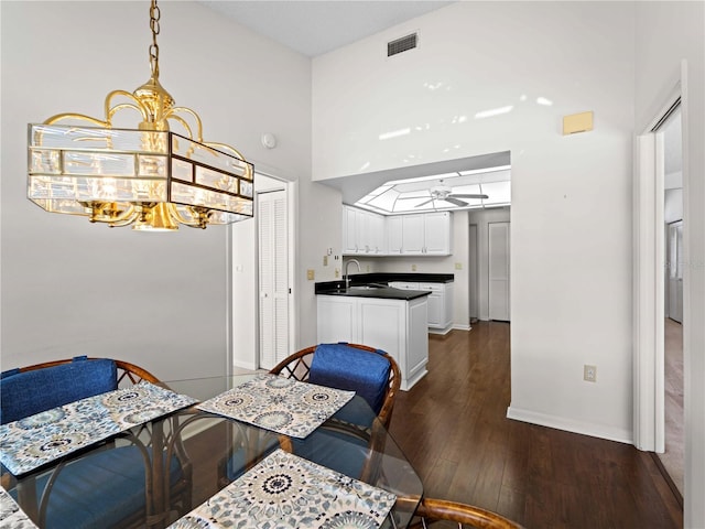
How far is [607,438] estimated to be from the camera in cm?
236

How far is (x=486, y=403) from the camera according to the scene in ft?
9.64

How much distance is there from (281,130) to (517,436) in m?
3.28

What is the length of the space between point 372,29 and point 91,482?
3.78 metres

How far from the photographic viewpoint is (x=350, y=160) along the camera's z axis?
3428 mm

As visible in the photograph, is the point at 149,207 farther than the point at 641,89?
No

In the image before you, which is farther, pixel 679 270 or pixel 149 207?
pixel 679 270

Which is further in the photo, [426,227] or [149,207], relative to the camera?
[426,227]

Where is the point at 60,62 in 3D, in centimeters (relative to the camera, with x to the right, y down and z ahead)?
(-161, -111, 183)

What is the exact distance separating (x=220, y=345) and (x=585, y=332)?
9.10 ft

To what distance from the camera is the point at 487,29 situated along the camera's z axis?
9.02ft

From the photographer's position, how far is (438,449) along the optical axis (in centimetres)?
225

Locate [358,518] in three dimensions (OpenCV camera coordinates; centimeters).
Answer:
(1, 57, 75)

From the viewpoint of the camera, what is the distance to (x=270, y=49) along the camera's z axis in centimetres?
317

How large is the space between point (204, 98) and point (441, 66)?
202cm

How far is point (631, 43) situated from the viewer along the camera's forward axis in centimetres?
227

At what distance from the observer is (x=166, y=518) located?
0.80m

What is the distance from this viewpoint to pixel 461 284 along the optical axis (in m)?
6.07

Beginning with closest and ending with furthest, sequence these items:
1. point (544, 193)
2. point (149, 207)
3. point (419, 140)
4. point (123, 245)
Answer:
point (149, 207)
point (123, 245)
point (544, 193)
point (419, 140)

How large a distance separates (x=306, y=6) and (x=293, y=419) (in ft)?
10.5

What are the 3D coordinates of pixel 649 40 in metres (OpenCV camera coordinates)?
(1.74, -1.31, 1.95)

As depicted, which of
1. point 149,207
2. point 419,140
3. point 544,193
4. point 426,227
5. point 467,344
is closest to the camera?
point 149,207

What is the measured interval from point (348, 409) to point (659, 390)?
7.07 ft
